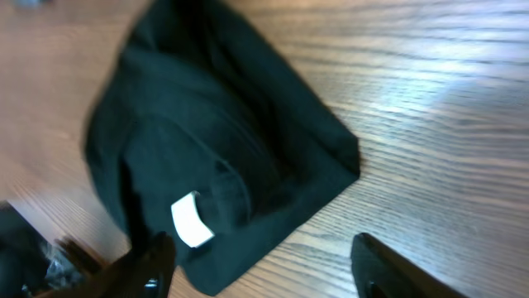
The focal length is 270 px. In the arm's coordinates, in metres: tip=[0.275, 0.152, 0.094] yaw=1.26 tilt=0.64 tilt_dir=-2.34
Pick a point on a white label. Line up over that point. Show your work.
White label: pixel (193, 231)
Where the gripper would land: (339, 186)
Offset right in the picture ≈ -0.087 m
Offset up in the picture ≈ -0.037 m
Picture right, in the arm's axes = (cos(yaw), sin(yaw)) = (cos(1.26), sin(1.26)) = (0.306, 0.952)
Picture up, in the arm's axes = (-sin(yaw), cos(yaw)) = (-0.952, 0.306)
Move = offset right × picture right + offset up × picture up = -0.087 × (0.306, 0.952) + (-0.037) × (-0.952, 0.306) = (0.009, -0.094) m
Goal = tip + move = (0.275, 0.152) + (0.009, -0.094) = (0.284, 0.058) m
Length of the move = √(0.009² + (-0.094)²) = 0.094 m
Lined up before the move (within 0.02 m)? 0.094 ≥ 0.02, so no
